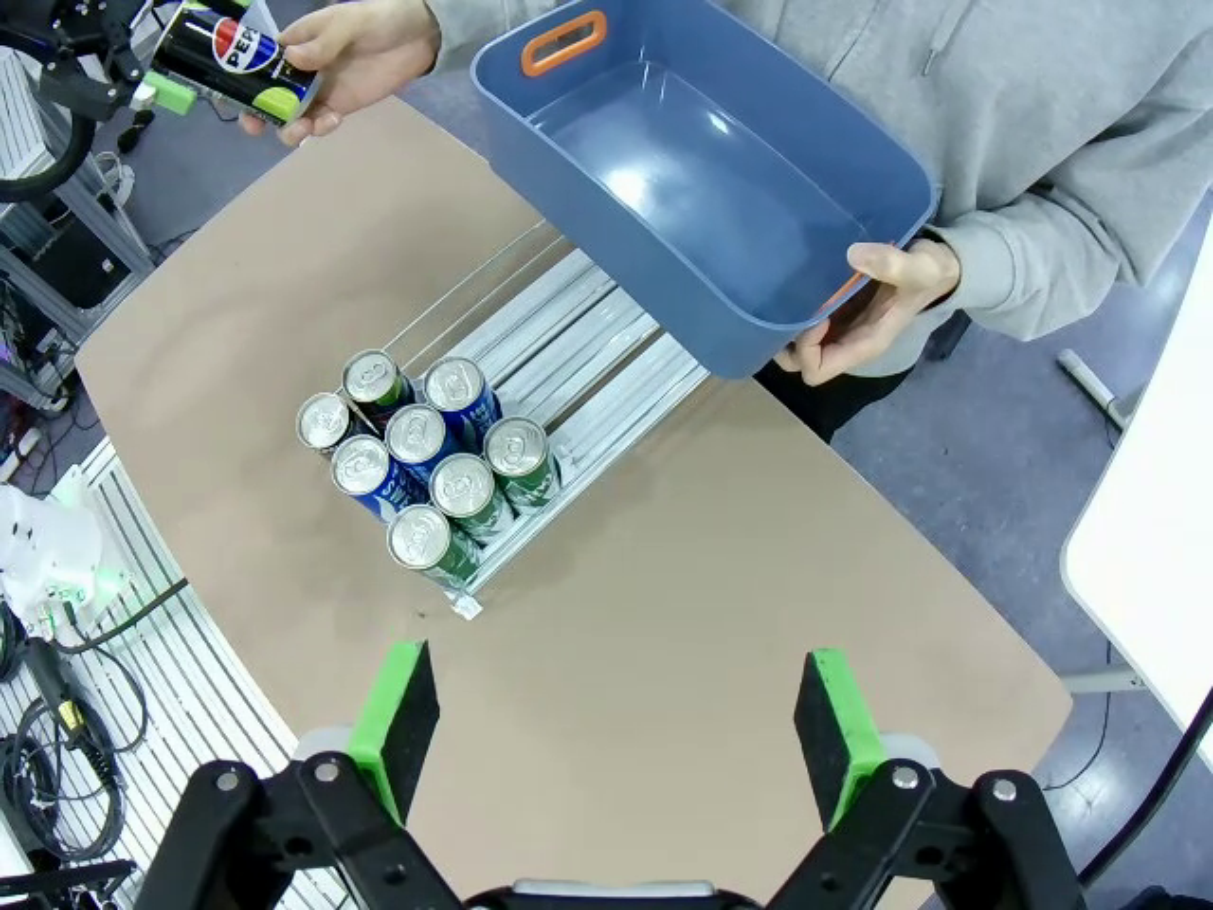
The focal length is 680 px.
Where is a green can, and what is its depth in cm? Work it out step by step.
Position in the image: (524, 465)
Edges: (497, 477), (549, 449)
Apparent size = √((549 - 497)² + (477 - 449)²) = 59 px
Actual size ≈ 4.6 cm
Depth = focal length × actual size / apparent size = 680 × 4.6 / 59 = 53.0 cm
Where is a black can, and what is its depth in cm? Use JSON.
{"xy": [224, 57], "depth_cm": 31.9}
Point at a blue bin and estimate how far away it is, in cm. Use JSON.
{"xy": [706, 169], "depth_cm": 48.1}
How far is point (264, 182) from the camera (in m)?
0.809
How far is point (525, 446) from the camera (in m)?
0.536
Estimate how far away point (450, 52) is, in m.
0.441
